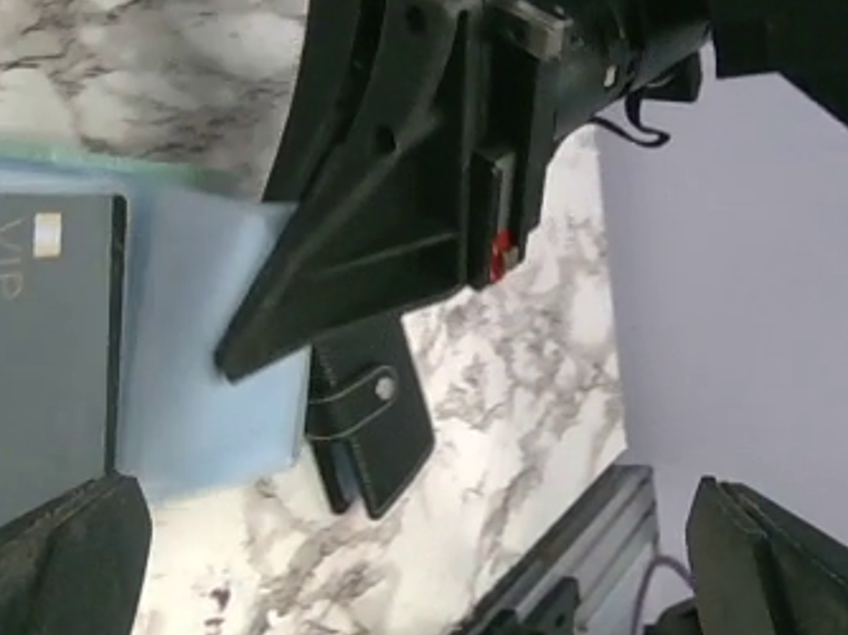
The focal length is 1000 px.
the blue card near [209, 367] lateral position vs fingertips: 0.066 m to the left
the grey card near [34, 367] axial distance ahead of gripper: 0.089 m
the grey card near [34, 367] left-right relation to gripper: left
